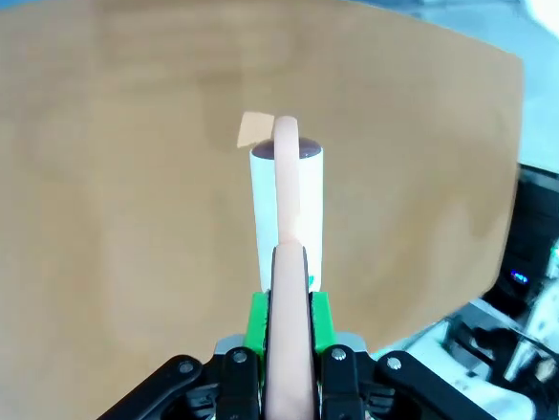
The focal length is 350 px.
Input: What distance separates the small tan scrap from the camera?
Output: Roughly 376 millimetres
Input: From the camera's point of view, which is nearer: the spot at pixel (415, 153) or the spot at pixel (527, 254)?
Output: The spot at pixel (415, 153)
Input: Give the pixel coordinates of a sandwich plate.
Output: I'd need a view that shows the sandwich plate, and this one doesn't.
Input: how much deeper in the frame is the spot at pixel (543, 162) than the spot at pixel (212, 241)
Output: Roughly 680 millimetres
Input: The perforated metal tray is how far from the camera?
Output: I don't see the perforated metal tray anywhere in the frame.
